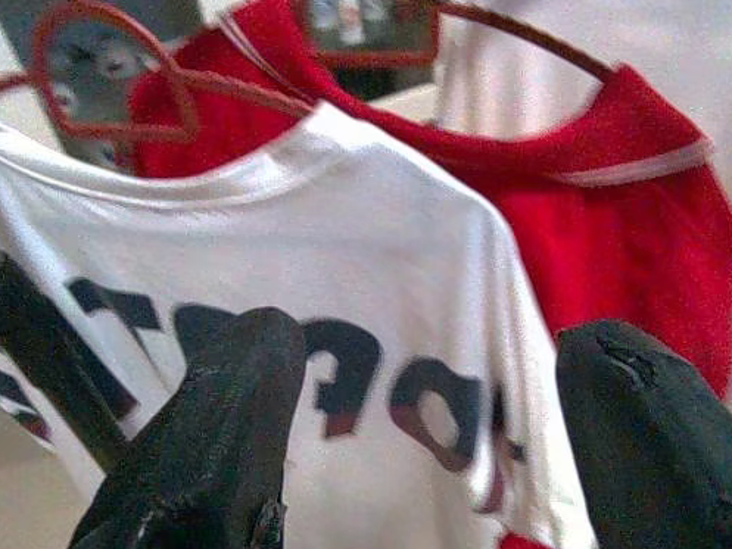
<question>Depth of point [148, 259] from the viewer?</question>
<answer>Estimated at 322 millimeters.</answer>
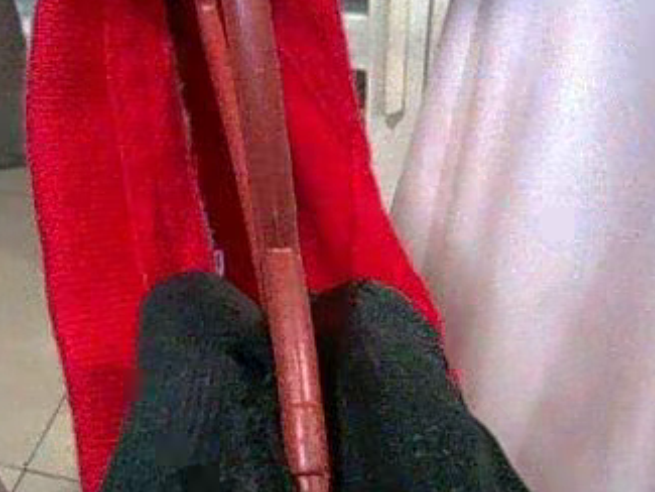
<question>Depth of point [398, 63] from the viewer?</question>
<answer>Estimated at 864 millimeters.</answer>
